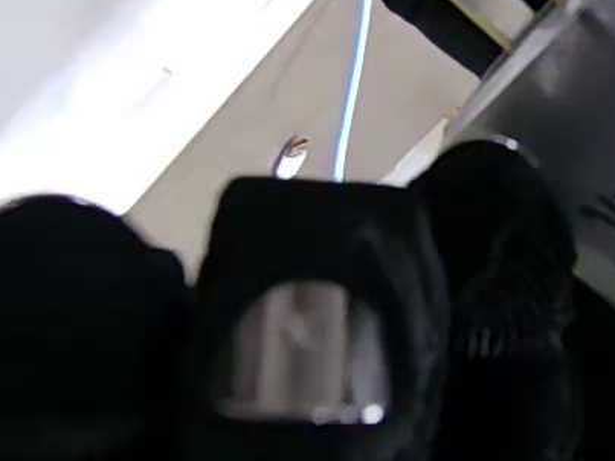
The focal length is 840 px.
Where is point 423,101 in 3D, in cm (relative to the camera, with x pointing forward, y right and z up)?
(57.3, 8.3, 9.0)

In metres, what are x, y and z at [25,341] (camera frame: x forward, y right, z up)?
(0.070, -0.022, -0.009)

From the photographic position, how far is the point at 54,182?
0.122 meters

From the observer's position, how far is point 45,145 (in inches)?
4.41

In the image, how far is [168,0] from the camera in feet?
0.376

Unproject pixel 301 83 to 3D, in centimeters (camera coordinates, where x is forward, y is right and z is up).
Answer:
(31.9, -0.1, 5.6)

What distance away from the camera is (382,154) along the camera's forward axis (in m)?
0.612

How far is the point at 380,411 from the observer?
61mm

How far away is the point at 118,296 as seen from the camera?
0.073 m

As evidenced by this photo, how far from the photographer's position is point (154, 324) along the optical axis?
7.2 centimetres

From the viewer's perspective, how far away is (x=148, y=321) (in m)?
0.072

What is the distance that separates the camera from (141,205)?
272 mm
